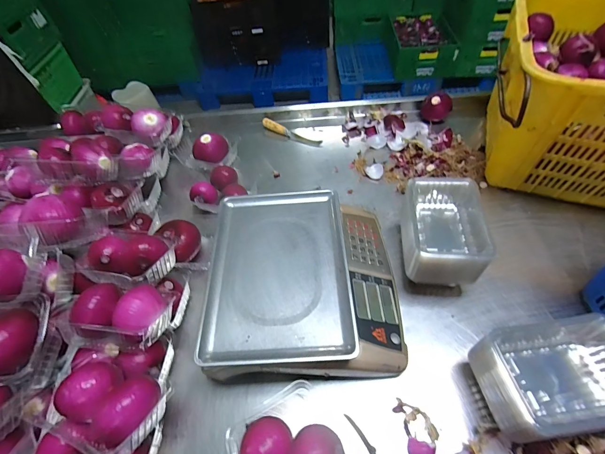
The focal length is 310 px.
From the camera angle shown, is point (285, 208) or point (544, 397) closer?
point (544, 397)

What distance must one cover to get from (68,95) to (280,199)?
2.226 meters

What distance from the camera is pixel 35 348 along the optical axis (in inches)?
17.87

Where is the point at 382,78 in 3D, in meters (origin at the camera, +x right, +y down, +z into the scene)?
(0.539, -1.007, 2.113)

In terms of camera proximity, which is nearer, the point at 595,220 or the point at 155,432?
the point at 155,432

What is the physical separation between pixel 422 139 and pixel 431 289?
0.426 m

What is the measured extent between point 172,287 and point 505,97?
30.04 inches

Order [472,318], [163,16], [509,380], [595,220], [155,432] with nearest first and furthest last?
1. [509,380]
2. [155,432]
3. [472,318]
4. [595,220]
5. [163,16]

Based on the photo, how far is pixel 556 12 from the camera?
0.711m

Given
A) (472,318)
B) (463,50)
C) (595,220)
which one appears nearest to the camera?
(472,318)

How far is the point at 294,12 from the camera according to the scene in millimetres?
2280

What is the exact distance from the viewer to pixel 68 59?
83.20 inches

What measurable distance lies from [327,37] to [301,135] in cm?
193.8

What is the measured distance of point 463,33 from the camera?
1.845 m

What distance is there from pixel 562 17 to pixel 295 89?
1664mm

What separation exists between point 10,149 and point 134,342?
856mm

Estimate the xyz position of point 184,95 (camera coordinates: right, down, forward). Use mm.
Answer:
(-890, -993, 2359)

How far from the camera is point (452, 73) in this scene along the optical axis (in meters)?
2.043

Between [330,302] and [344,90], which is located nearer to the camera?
[330,302]

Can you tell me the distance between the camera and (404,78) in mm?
2070

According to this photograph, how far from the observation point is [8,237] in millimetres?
564

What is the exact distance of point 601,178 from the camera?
0.640m

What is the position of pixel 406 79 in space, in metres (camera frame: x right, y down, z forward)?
(0.693, -0.985, 2.088)
